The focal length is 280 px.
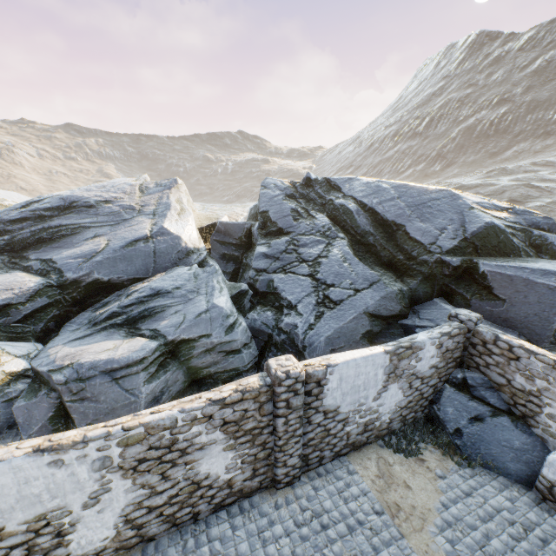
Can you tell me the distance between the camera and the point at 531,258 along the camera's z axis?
1117 cm

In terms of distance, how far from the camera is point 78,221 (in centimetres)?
1455

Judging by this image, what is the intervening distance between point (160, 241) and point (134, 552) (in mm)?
10868

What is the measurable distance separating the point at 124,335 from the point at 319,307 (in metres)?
6.71

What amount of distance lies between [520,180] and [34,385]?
160ft

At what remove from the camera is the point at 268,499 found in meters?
6.43

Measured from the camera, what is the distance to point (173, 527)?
19.1 feet

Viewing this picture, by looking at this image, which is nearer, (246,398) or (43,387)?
(246,398)

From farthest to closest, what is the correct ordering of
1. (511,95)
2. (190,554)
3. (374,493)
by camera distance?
(511,95) > (374,493) > (190,554)

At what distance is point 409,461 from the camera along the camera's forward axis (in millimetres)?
7320

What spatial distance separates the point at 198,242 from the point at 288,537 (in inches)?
497

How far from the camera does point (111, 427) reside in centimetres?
479

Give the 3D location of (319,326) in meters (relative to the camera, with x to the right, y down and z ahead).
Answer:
(1.38, 1.61, 9.30)

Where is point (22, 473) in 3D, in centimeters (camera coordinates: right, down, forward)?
(-394, 302, 429)

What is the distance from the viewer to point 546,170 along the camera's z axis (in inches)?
1548

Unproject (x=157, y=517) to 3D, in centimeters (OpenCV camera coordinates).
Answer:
(-241, 480, 557)

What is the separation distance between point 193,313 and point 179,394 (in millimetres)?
2666

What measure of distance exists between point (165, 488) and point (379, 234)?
11282 mm

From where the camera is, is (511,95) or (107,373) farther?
(511,95)

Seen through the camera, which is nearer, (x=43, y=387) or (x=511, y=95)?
(x=43, y=387)

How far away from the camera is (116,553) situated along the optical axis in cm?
543

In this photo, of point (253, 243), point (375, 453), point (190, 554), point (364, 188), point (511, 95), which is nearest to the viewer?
point (190, 554)

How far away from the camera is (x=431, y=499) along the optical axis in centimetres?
644
